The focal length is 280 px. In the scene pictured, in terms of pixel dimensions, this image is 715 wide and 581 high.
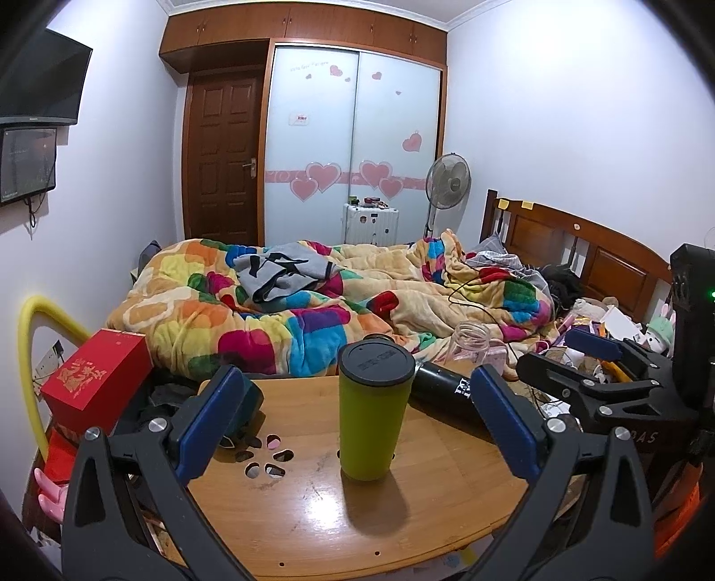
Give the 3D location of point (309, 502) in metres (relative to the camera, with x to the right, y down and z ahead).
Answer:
(-0.056, 0.244, 0.241)

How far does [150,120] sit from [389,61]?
207.5 centimetres

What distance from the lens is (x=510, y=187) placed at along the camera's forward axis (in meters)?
1.476

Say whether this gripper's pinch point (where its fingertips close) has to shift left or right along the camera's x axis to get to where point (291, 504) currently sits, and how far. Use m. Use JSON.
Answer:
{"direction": "left", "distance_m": 0.075}

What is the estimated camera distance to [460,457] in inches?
12.04

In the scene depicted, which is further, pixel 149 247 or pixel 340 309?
pixel 149 247

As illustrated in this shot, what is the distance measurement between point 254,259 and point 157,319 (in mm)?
431

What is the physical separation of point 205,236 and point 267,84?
1.668m

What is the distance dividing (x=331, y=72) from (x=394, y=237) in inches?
58.82

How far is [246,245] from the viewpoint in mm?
2698

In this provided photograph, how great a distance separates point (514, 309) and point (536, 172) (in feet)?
3.237

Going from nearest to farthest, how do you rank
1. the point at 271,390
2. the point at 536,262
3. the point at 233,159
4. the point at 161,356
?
the point at 271,390 → the point at 161,356 → the point at 536,262 → the point at 233,159

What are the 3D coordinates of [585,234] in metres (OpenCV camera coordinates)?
(1.105, -0.266, 0.976)

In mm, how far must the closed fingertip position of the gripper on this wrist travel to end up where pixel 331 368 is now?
523

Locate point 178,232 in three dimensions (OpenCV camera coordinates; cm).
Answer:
(-190.6, -59.9, 242.7)

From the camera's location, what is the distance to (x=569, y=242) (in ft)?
3.565

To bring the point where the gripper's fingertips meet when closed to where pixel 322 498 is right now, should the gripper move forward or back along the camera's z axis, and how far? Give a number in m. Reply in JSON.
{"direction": "forward", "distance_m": 0.117}

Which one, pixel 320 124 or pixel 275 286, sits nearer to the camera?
pixel 275 286

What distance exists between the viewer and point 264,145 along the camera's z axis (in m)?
1.852

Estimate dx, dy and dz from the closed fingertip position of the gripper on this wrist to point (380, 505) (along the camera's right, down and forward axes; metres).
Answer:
(0.026, 0.213, 0.111)

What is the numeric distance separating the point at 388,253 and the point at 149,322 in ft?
3.283

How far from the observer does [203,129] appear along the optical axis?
2091mm

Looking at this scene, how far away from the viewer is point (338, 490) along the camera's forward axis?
0.853 ft

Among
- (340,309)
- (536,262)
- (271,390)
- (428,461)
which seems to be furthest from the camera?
(536,262)

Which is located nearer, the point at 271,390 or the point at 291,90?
the point at 271,390

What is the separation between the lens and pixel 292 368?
60.2 cm

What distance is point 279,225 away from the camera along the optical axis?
7.154 feet
